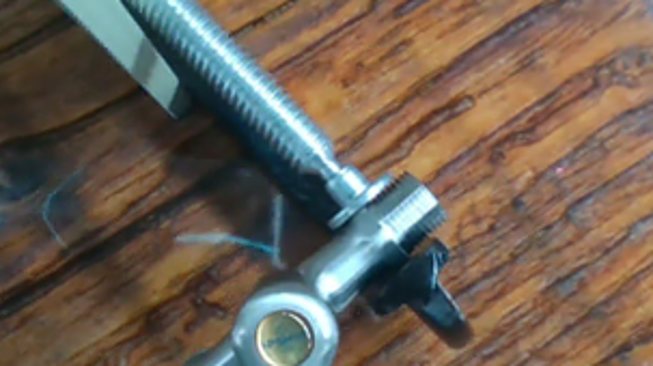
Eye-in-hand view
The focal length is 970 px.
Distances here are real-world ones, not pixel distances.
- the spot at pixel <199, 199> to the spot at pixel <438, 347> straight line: 12 cm.
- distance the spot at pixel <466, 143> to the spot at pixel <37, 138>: 19 cm.
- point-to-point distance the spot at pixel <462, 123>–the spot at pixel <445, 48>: 3 cm.
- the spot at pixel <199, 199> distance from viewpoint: 42 cm.
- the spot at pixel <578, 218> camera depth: 42 cm.
